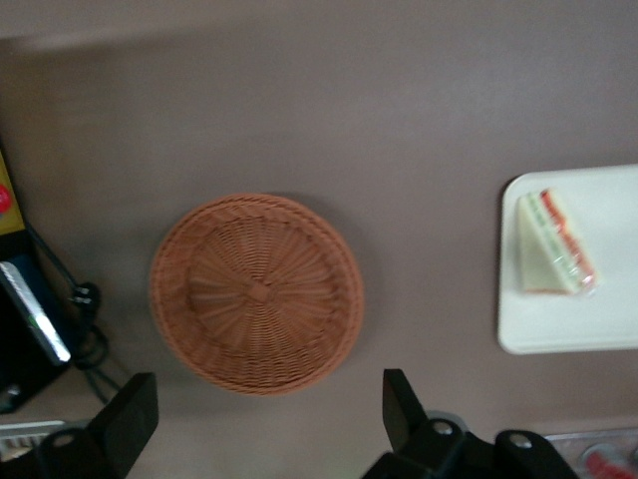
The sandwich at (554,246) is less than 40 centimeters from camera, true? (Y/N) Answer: N
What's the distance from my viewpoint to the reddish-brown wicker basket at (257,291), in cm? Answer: 56.5 centimeters
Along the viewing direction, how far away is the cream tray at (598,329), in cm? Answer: 56.5 centimeters
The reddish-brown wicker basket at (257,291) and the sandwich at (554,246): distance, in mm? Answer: 414 millimeters
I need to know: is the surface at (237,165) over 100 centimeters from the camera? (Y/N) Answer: N
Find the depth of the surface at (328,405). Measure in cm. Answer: 62.2 centimeters
